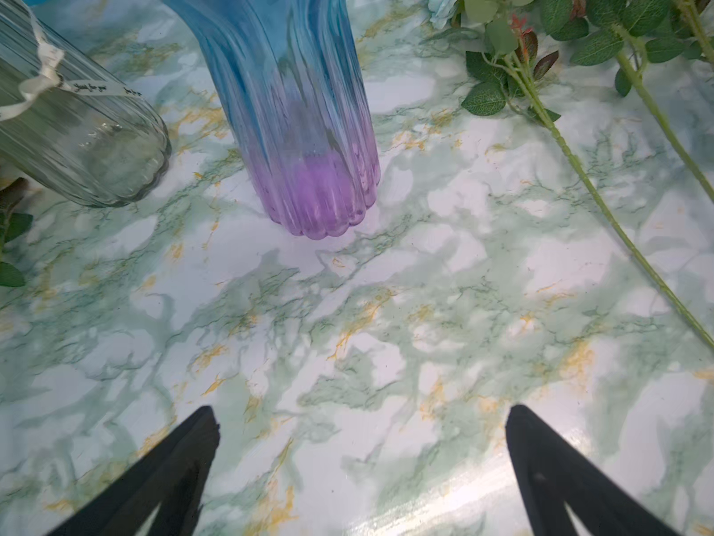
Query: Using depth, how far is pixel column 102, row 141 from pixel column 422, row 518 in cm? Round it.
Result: Best guess: 36 cm.
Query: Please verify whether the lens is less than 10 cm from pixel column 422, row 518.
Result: no
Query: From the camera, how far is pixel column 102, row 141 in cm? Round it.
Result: I'd estimate 22 cm.
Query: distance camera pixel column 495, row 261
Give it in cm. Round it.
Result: 27 cm or so.
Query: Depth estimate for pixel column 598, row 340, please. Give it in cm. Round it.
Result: Around 25 cm.
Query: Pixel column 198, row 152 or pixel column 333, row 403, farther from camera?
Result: The more distant is pixel column 198, row 152.
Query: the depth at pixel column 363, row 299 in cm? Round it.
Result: Depth: 26 cm.
